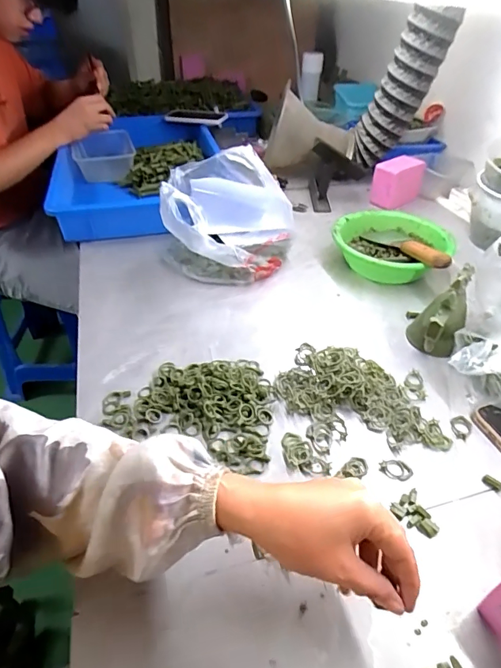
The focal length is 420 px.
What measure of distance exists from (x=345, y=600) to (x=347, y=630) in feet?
0.07

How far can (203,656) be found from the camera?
33.0 centimetres

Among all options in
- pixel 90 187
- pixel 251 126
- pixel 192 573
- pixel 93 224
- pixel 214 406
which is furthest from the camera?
pixel 251 126

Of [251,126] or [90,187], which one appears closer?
[90,187]

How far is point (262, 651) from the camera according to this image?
334mm

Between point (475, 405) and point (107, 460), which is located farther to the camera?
point (475, 405)

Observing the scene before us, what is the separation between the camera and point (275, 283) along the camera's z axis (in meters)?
0.73

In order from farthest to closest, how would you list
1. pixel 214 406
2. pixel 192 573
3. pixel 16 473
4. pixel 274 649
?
pixel 214 406 → pixel 192 573 → pixel 274 649 → pixel 16 473

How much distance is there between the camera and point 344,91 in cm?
129.5

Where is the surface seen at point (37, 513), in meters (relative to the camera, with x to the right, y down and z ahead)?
(-0.154, 0.130, 0.307)

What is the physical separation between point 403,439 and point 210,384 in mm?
235

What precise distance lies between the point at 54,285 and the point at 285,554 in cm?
92.7

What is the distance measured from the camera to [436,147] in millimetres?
1093

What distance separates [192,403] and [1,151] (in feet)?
2.81

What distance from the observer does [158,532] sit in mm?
288

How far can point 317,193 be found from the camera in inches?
37.56

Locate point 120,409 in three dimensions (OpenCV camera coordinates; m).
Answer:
(-0.157, 0.091, 0.511)

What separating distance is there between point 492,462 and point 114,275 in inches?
24.65

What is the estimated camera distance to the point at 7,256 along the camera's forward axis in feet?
3.35

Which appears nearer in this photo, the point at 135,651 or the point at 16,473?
the point at 16,473

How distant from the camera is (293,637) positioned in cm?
34.1

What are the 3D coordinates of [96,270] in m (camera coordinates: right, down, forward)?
(-0.272, -0.112, 0.749)

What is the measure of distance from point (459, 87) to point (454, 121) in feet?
0.25
